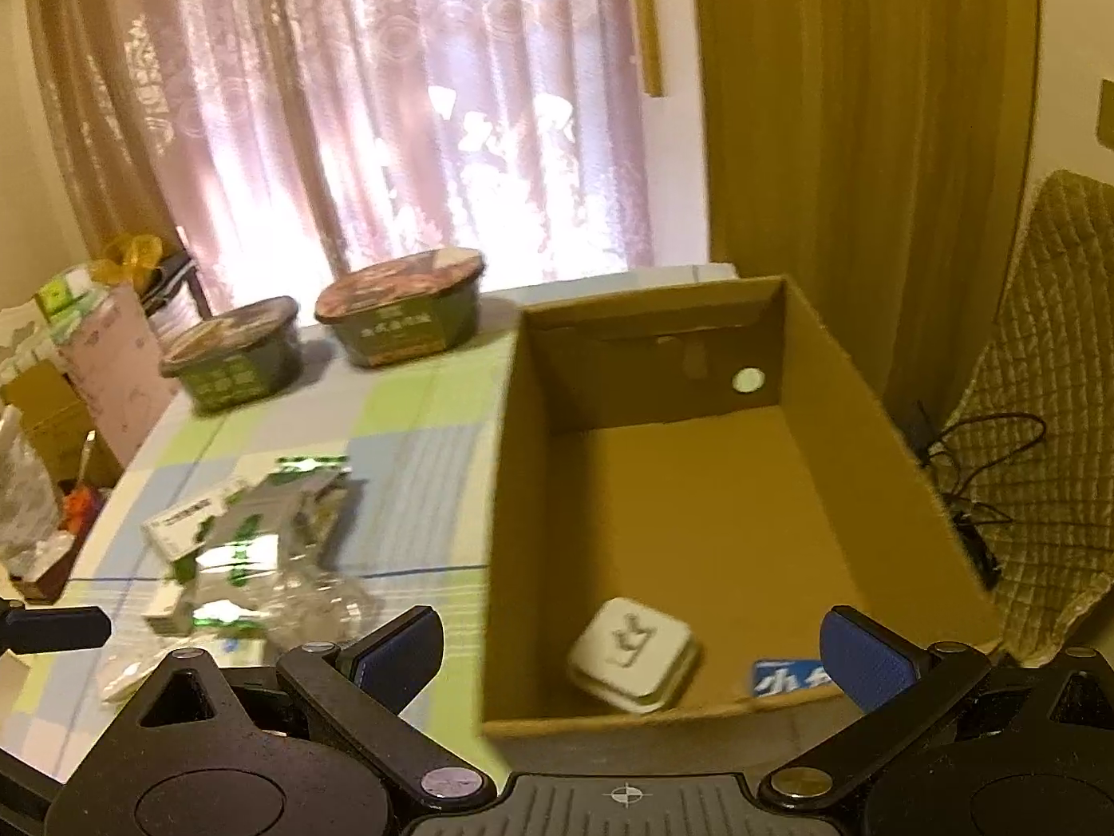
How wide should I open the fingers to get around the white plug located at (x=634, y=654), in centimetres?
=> Around 6.9 centimetres across.
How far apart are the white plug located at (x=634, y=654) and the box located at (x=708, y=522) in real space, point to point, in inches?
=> Straight line: 5.5 inches.
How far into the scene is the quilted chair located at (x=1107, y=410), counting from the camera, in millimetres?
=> It's about 529 millimetres away.
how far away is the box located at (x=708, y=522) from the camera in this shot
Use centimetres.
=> The box located at (x=708, y=522) sits about 43.5 centimetres away.
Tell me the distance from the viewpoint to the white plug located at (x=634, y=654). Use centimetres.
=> It's about 32.7 centimetres away.
